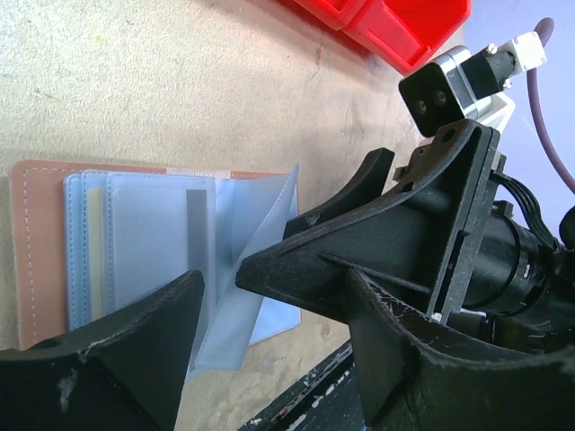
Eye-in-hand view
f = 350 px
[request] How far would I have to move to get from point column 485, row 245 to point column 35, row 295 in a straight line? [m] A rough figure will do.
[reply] 0.20
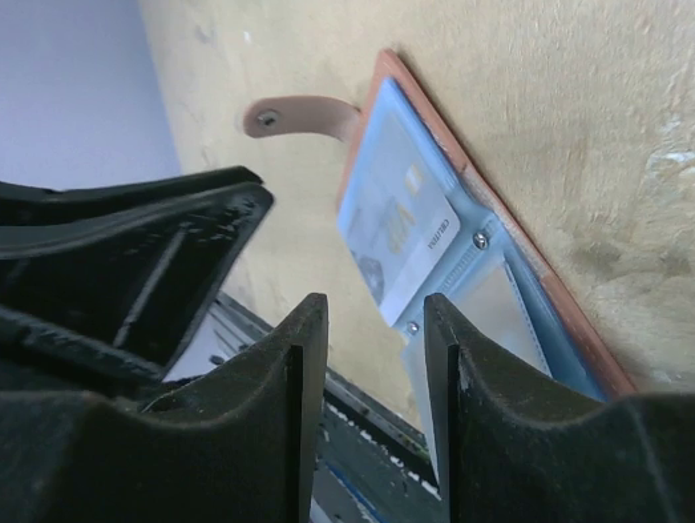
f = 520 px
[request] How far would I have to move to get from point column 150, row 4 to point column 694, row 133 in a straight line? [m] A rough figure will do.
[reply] 0.63
